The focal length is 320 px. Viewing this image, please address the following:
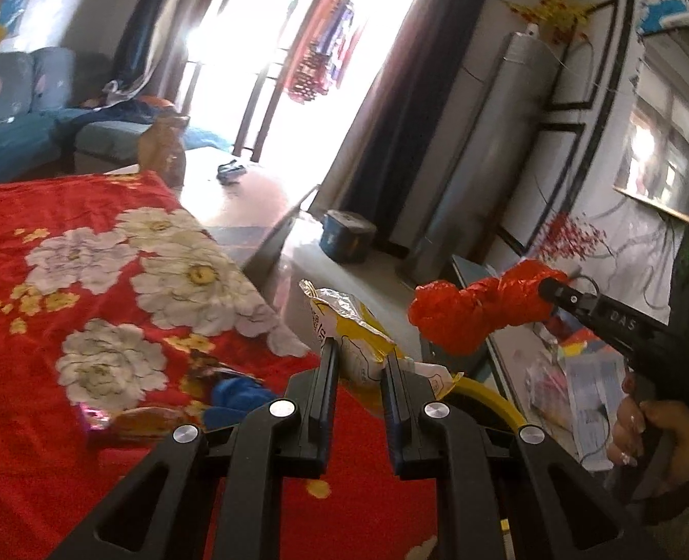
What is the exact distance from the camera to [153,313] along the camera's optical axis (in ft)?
0.939

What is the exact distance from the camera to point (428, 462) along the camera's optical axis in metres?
0.062

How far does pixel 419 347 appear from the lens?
1440mm

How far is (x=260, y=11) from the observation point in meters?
1.796

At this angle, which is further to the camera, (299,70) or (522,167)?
(299,70)

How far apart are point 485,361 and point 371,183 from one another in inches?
58.46

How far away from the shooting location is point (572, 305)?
0.641 ft

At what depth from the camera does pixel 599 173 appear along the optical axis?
3.143ft

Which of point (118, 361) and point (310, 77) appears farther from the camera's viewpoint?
point (310, 77)

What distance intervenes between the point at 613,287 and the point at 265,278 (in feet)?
4.572

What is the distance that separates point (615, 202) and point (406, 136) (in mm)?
1345

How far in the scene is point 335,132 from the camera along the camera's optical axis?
255.3cm

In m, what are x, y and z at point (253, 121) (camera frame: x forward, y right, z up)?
(2.229, -0.745, 1.260)

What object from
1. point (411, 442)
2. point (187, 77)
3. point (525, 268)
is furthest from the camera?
point (187, 77)

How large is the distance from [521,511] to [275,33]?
2.691 meters

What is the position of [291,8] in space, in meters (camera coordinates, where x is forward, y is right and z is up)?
(1.712, -0.436, 2.062)

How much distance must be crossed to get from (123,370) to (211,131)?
7.012 ft

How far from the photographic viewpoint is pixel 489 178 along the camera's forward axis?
1649 mm

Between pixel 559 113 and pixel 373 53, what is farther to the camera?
pixel 373 53

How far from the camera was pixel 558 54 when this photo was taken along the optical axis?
1341mm

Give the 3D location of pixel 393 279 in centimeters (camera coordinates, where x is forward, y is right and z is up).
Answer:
(197.7, 31.2, 0.1)

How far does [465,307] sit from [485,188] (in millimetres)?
1693

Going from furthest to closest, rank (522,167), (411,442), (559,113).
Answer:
(522,167) → (559,113) → (411,442)
